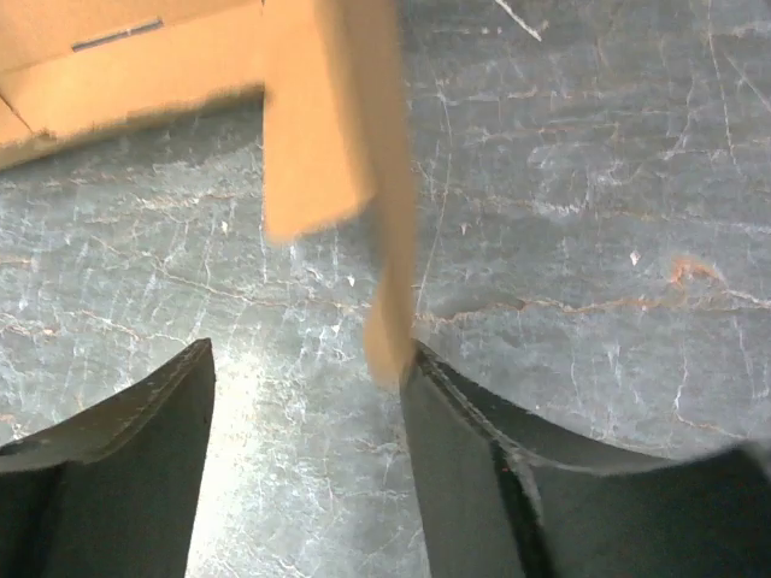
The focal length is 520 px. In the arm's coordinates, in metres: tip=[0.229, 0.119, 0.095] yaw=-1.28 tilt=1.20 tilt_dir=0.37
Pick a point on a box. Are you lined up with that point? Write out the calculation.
Box: pixel (7, 78)
Going straight down, the gripper lands at: (350, 387)
Error right in the picture ≈ -0.206 m
Error up in the picture ≈ 0.193 m
Picture right, in the arm's axes = (cos(yaw), sin(yaw)) = (cos(-1.28), sin(-1.28)) = (0.287, -0.958)
Picture up, in the arm's axes = (-sin(yaw), cos(yaw)) = (0.958, 0.287)
Move = error right × picture right + error up × picture up = -0.206 × (0.287, -0.958) + 0.193 × (0.958, 0.287) = (0.126, 0.253) m
Target = tip + move = (0.229, 0.119) + (0.126, 0.253) = (0.355, 0.372) m
Length of the move = √(0.126² + 0.253²) = 0.283 m
Lined up (within 0.02 m)? 0.283 ≥ 0.02, so no
